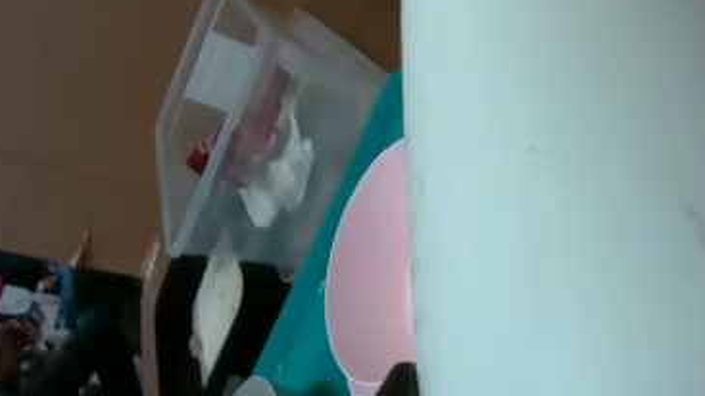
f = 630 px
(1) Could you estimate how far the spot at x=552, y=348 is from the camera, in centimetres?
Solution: 6.7 centimetres
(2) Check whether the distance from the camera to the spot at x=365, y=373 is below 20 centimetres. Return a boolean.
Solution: False
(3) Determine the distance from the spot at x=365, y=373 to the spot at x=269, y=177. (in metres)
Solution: 0.241 metres
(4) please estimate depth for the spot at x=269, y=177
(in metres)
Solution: 0.504 metres
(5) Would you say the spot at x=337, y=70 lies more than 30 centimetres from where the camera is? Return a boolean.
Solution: True
